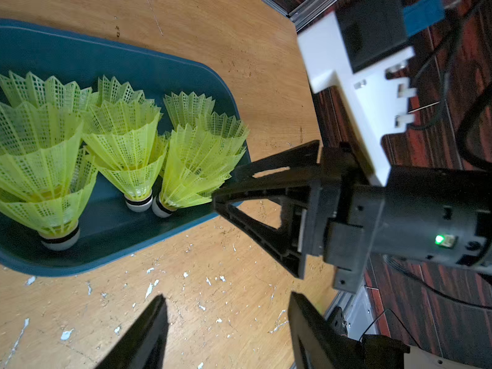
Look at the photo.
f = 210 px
> which way to nudge the arm for the shuttlecock at [50, 216], left or right
Left.
